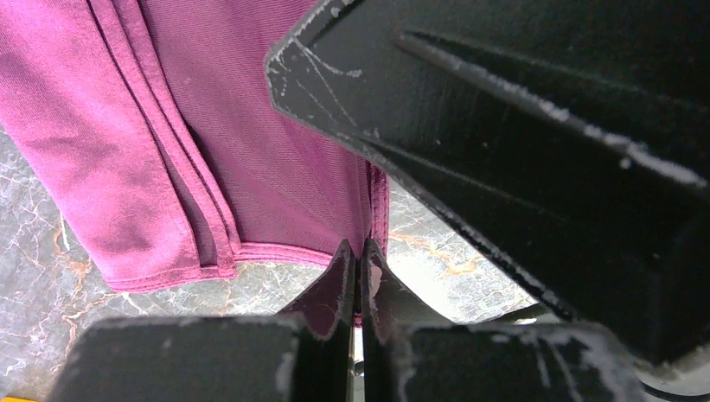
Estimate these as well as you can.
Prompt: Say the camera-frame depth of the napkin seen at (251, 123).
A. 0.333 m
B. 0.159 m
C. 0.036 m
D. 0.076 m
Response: B

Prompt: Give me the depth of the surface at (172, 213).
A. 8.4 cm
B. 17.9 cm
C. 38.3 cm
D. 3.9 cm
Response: B

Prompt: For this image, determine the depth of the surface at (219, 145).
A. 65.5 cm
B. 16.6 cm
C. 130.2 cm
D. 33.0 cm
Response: B

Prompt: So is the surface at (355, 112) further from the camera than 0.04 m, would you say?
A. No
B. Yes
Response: B

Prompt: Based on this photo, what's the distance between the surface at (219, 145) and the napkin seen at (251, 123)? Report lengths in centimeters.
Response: 1.9 cm

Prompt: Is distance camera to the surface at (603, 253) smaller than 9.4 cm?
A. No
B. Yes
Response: B

